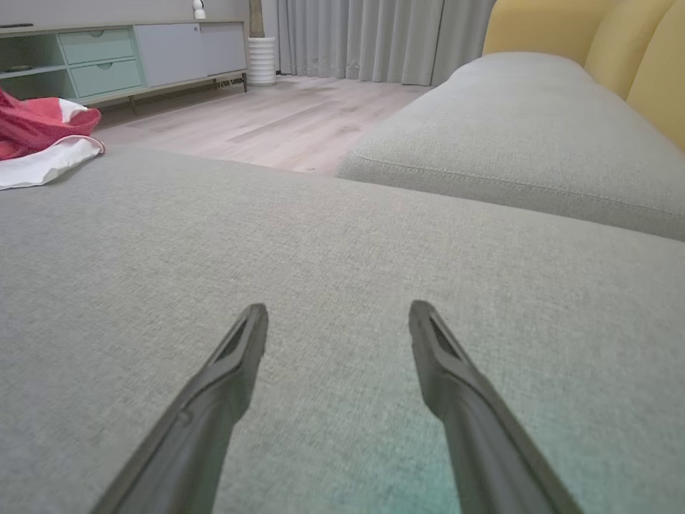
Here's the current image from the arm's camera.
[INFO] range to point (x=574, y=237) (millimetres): 262
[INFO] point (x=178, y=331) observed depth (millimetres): 164
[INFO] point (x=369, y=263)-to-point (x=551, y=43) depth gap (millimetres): 2052
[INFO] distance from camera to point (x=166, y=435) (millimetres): 62
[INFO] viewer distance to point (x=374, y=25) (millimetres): 3443
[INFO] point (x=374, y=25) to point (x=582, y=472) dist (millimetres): 4018
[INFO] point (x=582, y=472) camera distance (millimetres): 114
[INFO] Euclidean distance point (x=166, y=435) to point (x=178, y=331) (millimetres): 112
